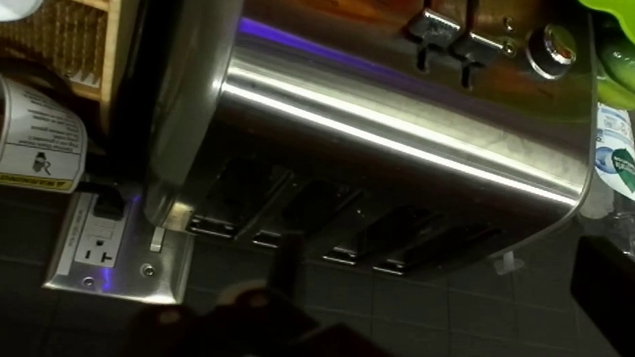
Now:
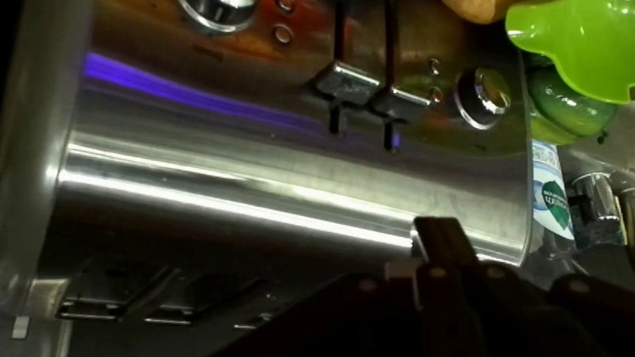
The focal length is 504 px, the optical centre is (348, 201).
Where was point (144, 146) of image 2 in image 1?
[278, 69]
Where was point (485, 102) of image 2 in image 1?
[554, 54]
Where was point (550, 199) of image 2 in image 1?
[619, 164]
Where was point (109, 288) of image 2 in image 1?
[227, 213]
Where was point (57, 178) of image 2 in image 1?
[220, 88]
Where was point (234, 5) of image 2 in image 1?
out of view
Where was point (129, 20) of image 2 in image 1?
out of view
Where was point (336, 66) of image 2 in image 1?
[425, 12]
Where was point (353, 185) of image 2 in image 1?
[434, 114]
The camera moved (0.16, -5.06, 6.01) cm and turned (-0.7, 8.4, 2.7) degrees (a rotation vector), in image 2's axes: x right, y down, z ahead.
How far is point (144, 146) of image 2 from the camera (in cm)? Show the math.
In image 1: (278, 69)
Lens distortion: small
With the camera's turn undone = (278, 69) rotated by (0.7, -8.4, -2.7) degrees = (194, 63)
Parallax in y = 63 - 146 = -83 px
Pixels from centre = 63 - 201 = -138 px
Depth = (focal length * move down - pixels from centre * move ahead) / parallax = (504 * (-5.06) - (-138) * 6.01) / (-83) = (-2550.24 - (-829.38)) / (-83) = -1720.86 / (-83) = 20.7 cm
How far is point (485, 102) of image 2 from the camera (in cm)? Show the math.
In image 1: (554, 54)
Lens distortion: small
With the camera's turn undone = (554, 54) rotated by (0.7, -8.4, -2.7) degrees = (466, 47)
Parallax in y = 47 - 102 = -55 px
Pixels from centre = 47 - 201 = -154 px
Depth = (focal length * move down - pixels from centre * move ahead) / parallax = (504 * (-5.06) - (-154) * 6.01) / (-55) = (-2550.24 - (-925.54)) / (-55) = -1624.7 / (-55) = 29.5 cm
